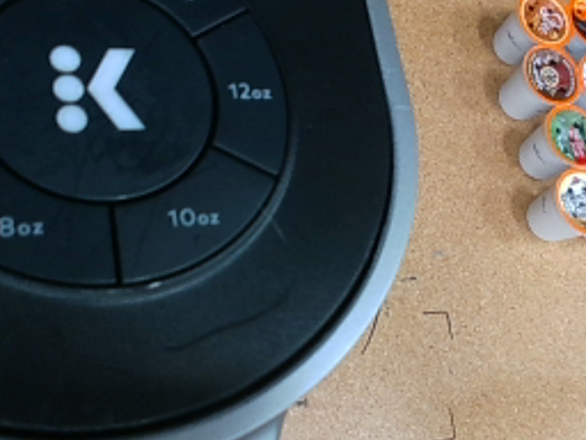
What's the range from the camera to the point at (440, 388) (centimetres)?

About 46.7 centimetres.

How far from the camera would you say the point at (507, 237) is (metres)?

About 0.523 metres.

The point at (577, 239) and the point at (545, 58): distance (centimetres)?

About 13.9 centimetres.

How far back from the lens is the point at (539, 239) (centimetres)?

About 53.2 centimetres.

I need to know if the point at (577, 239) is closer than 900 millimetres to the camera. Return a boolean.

True

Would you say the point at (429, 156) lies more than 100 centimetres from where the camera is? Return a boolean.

False

